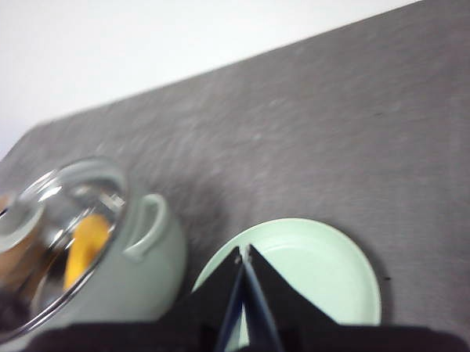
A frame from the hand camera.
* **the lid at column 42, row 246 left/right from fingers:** Left: 0.27 m
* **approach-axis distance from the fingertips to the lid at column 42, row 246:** 0.30 m
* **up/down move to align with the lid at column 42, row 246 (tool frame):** Down: 0.17 m
